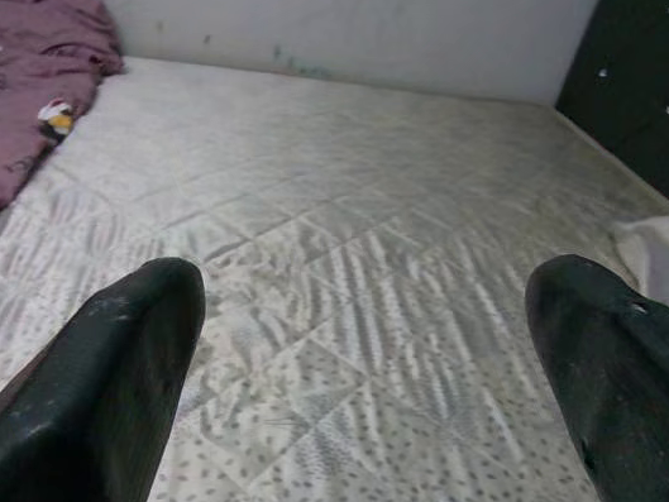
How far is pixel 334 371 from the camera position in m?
0.589

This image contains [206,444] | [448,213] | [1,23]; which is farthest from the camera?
[1,23]

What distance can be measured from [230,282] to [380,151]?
531 mm

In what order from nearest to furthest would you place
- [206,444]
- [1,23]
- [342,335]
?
[206,444] < [342,335] < [1,23]

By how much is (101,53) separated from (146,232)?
624 millimetres

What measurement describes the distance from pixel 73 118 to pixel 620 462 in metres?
1.077

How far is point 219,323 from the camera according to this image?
0.620 metres

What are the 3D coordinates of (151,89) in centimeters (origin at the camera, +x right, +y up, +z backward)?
(-40.9, 36.0, -115.2)

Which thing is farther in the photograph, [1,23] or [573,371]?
[1,23]

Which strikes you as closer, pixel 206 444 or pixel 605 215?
pixel 206 444

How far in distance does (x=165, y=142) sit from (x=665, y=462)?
3.264 ft

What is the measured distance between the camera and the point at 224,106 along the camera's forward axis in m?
1.135

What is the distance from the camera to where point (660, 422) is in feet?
0.208

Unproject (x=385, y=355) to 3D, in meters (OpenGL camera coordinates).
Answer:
(0.061, -0.127, -0.620)

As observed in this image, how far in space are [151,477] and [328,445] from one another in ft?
1.504

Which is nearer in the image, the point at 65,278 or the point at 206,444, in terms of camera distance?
the point at 206,444

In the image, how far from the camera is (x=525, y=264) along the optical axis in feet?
2.728

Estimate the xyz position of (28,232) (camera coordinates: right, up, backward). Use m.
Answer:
(-0.418, 0.026, -0.702)

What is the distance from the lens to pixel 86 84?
106.0cm

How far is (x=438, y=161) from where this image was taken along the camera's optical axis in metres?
1.095

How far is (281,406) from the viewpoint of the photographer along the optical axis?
0.539 meters

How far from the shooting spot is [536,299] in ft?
0.324

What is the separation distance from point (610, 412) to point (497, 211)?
92.7 cm
